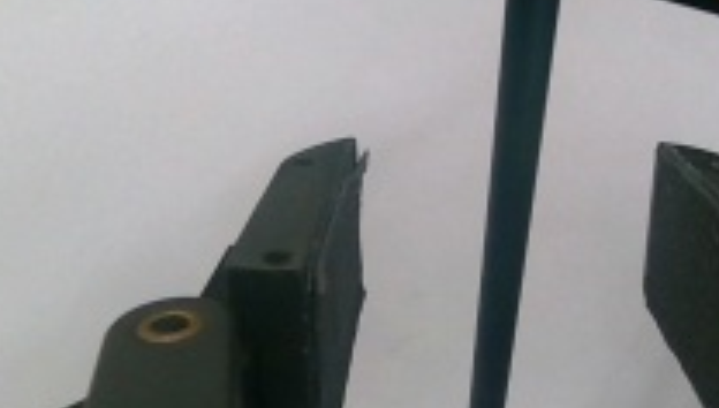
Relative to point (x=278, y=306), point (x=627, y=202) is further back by twenty-one centimetres.
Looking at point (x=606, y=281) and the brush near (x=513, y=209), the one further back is point (x=606, y=281).
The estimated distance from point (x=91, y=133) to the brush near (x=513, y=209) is twenty-five centimetres.
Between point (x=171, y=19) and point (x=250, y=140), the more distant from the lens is point (x=171, y=19).
